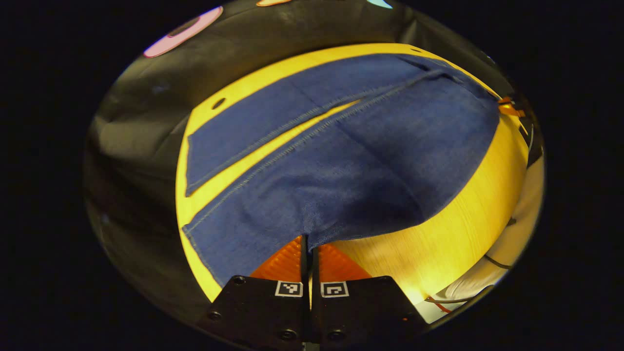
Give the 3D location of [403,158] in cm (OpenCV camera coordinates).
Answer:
(10.1, -2.4, 15.0)

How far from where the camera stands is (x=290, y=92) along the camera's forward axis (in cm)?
23.8

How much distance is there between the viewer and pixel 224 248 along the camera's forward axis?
0.154 metres

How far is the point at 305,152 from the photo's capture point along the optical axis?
0.178m

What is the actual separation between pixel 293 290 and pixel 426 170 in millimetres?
172

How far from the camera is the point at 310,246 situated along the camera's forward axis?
12.6cm

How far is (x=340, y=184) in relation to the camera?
158 millimetres

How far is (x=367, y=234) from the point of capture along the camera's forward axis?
13.0 cm

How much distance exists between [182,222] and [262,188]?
18.1 centimetres

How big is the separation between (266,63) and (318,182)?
18.37 inches

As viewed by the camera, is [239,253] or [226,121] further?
[226,121]

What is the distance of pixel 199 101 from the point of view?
334 mm

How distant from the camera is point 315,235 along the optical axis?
13.7 centimetres

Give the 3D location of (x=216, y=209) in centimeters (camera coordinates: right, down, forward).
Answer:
(-13.0, 4.9, 18.0)

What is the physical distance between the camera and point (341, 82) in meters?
0.223

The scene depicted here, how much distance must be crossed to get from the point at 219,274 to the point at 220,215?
94 millimetres

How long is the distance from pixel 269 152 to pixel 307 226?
0.369 feet

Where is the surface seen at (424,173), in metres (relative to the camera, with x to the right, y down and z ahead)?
(0.122, -0.006, 0.136)

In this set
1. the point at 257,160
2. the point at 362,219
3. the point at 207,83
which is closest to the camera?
the point at 362,219

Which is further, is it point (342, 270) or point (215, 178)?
point (215, 178)

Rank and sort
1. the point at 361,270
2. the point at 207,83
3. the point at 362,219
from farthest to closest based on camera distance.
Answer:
the point at 207,83 → the point at 362,219 → the point at 361,270

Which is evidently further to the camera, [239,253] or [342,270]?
[239,253]

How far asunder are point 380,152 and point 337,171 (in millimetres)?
55
